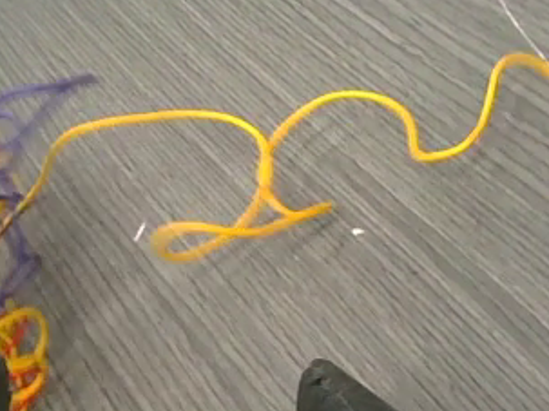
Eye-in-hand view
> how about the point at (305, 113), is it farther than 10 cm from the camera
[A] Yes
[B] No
A
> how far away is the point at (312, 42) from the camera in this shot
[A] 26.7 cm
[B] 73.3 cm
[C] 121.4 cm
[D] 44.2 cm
A
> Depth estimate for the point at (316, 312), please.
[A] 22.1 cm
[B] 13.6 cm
A
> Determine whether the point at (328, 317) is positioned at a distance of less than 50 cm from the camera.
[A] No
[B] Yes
B
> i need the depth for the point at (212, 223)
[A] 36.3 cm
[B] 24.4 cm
B
